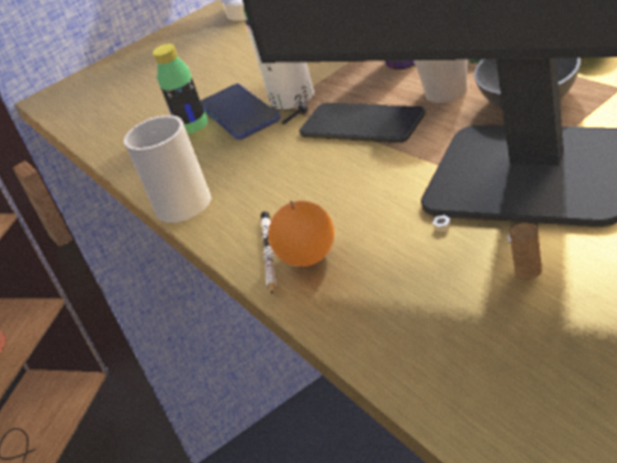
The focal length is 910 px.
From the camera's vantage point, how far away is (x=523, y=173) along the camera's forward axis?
998 millimetres

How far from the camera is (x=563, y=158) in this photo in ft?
3.289

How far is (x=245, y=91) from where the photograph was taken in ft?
4.337

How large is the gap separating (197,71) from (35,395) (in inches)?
50.29

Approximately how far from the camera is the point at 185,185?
1.088 meters

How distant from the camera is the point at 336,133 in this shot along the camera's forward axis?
116.6 cm

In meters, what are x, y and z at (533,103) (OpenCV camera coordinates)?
(0.234, -0.133, 0.958)

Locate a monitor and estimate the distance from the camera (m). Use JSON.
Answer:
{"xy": [523, 23], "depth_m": 0.895}

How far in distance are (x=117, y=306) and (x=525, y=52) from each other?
3.578 feet

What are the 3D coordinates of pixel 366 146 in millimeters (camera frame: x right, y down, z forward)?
(72, -106, 1142)

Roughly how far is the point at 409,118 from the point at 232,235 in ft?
0.900

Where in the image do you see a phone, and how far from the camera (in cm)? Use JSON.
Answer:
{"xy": [363, 121], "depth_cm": 117.3}

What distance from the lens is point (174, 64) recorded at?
123.2 centimetres

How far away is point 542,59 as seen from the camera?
3.026 feet

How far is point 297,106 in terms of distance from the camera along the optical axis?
1253mm

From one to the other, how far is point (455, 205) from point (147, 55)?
74.3 centimetres

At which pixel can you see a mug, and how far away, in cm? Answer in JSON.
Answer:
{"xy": [168, 168], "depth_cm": 106.8}
